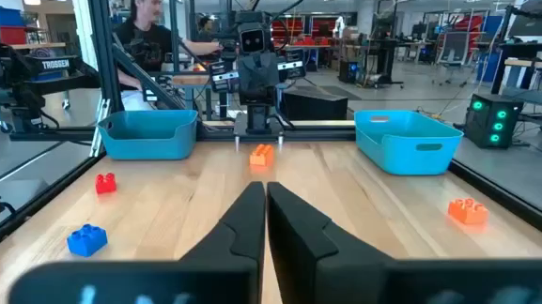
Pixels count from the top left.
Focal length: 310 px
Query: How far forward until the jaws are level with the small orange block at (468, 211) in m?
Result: 0.270
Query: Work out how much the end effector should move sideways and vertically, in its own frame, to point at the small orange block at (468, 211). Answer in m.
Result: right 0.308 / down 0.181
